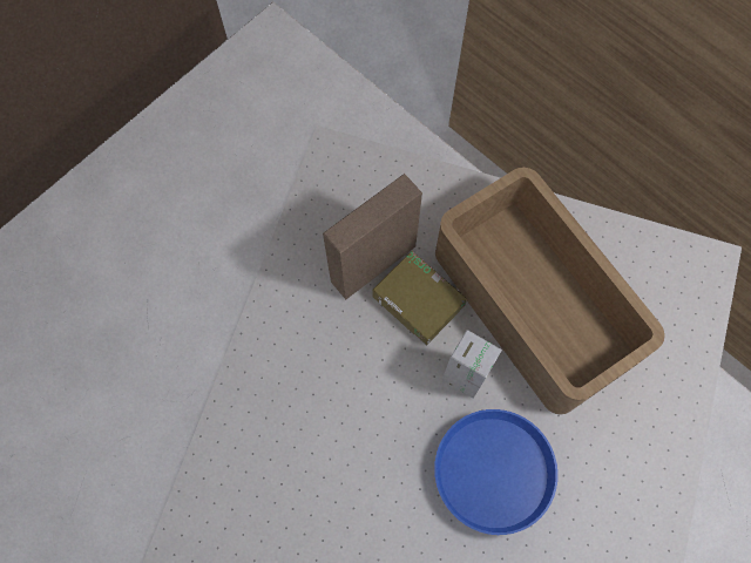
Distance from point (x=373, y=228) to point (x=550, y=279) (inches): 7.1 inches
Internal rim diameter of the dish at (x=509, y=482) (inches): 3.6 inches
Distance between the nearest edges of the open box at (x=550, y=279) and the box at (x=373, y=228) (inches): 0.7 inches
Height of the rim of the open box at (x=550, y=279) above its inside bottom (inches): 2.1 inches
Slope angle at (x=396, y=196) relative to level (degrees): 0°
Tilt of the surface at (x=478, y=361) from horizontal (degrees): 0°
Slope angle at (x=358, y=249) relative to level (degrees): 90°
